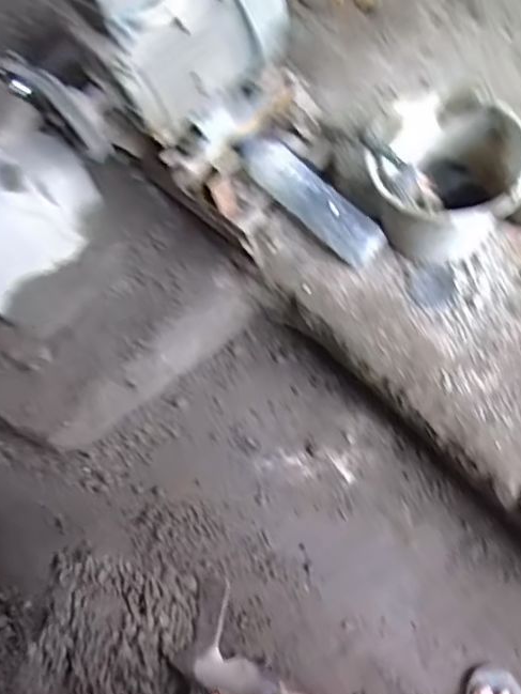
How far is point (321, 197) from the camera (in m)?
1.071
